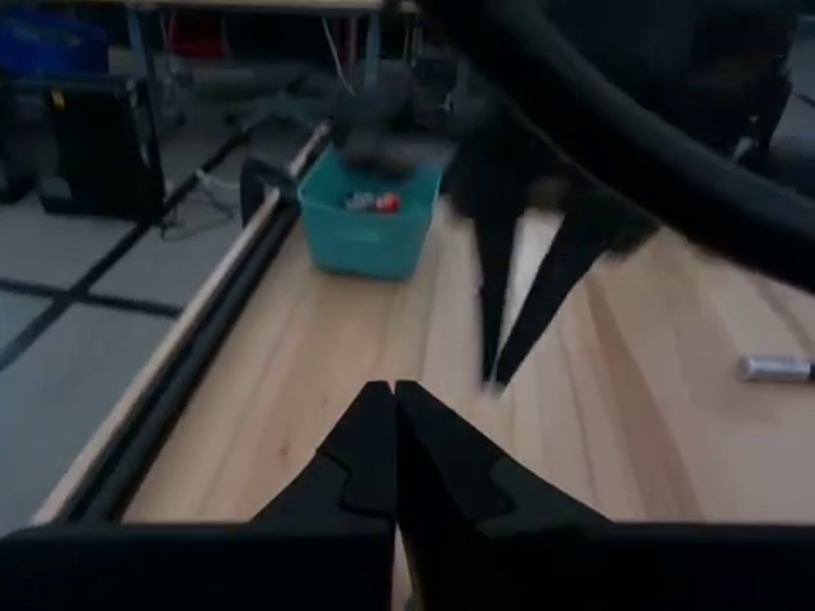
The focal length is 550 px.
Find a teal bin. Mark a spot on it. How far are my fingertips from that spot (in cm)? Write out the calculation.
Where the fingertips would meet: pixel (388, 407), depth ~ 11.0 cm
Teal bin: pixel (364, 244), depth ~ 41.1 cm
Ahead = object depth - fingertip depth = 41.1 - 11.0 = 30.1 cm
Right of the fingertips ~ 1.1 cm
Down from the fingertips ~ -6.9 cm
Distance = sqrt(ahead**2 + right**2 + down**2) = sqrt(30.1**2 + 1.1**2 + (-6.9)**2) = 30.9 cm
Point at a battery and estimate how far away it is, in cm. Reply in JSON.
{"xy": [763, 368], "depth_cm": 34.2}
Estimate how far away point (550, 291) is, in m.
0.190
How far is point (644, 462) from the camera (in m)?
0.294
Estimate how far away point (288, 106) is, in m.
3.297
